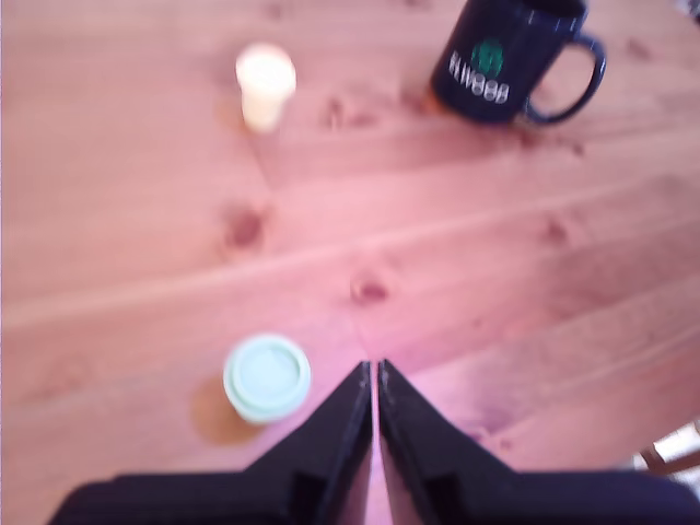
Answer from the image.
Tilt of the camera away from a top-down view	34 deg
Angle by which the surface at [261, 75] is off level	6 deg
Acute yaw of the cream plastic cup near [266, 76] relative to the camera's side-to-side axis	80 deg
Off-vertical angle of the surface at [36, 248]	90 deg
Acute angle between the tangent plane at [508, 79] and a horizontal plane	89 deg
